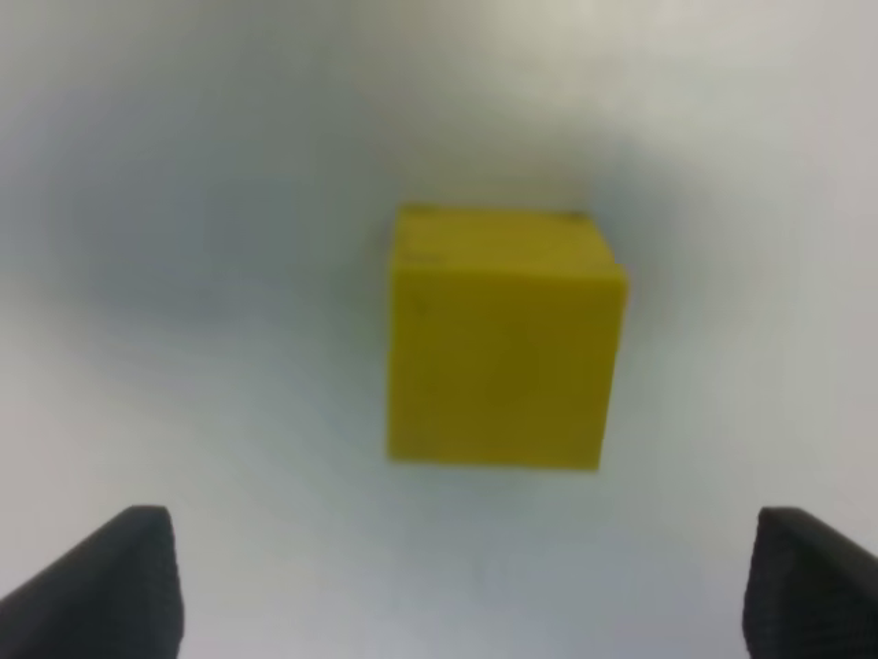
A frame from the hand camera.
- the yellow block, width
- approximately 3.8 cm
